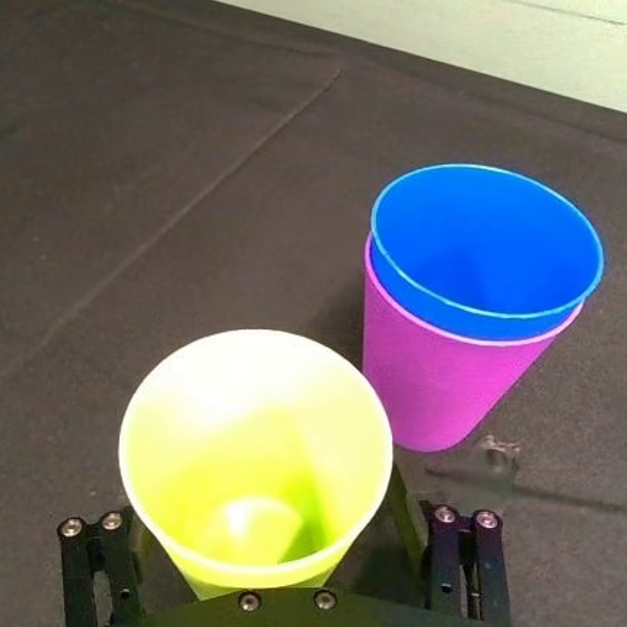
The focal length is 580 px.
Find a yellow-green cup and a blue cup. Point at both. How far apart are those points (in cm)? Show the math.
Yellow-green cup: pixel (257, 438), depth ~ 17.3 cm
Blue cup: pixel (481, 248), depth ~ 20.1 cm
Difference in the image plane ~ 9.9 cm
Depth difference = 20.1 - 17.3 = 2.8 cm
Distance = sqrt(difference in the image plane**2 + depth difference**2) = sqrt(9.9**2 + 2.8**2) = 10.3 cm
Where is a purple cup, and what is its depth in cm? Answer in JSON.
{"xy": [439, 379], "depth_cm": 17.3}
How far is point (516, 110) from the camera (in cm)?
37.4
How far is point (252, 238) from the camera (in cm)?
30.2
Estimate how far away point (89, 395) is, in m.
0.24
